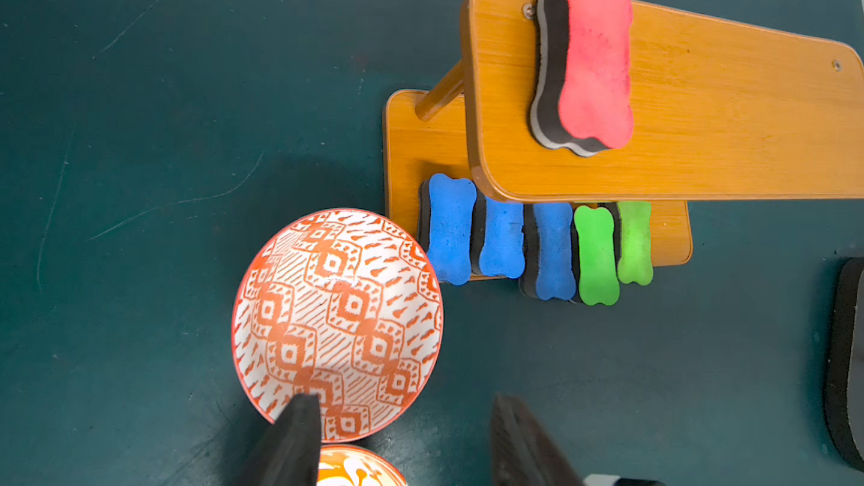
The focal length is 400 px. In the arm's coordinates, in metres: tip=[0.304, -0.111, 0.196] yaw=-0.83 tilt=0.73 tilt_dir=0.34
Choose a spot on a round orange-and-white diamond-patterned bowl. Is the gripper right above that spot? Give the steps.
Round orange-and-white diamond-patterned bowl: pixel (336, 323)
Going straight down, the gripper lands at: (318, 328)
Error right in the picture ≈ 0.012 m
Error up in the picture ≈ 0.003 m
Picture right, in the arm's axes = (cos(yaw), sin(yaw)) = (cos(-0.83), sin(-0.83)) = (0.675, -0.738)
Picture up, in the arm's axes = (-sin(yaw), cos(yaw)) = (0.738, 0.675)
Move = error right · picture right + error up · picture up = 0.012 · (0.675, -0.738) + 0.003 · (0.738, 0.675) = (0.010, -0.007) m
Goal = tip + move = (0.304, -0.111) + (0.010, -0.007) = (0.314, -0.118) m
Distance to move = √(0.010² + (-0.007)²) = 0.012 m
Lined up (within 0.02 m)? 0.012 < 0.02, so yes
